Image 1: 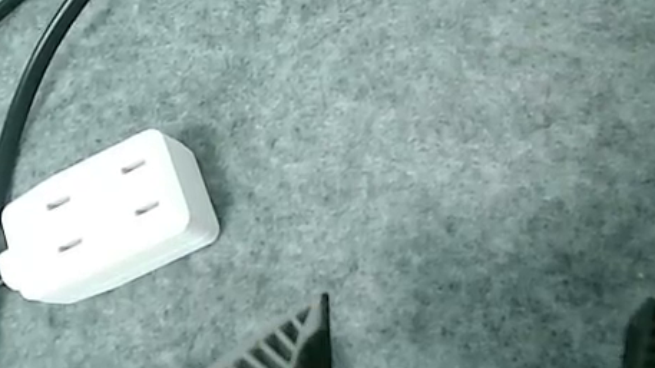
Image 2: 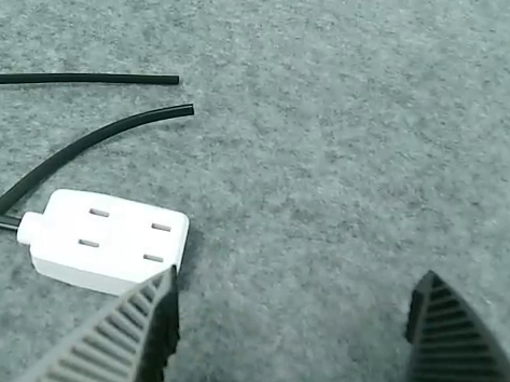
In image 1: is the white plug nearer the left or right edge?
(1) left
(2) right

(1)

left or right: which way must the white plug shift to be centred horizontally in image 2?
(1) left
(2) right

(2)

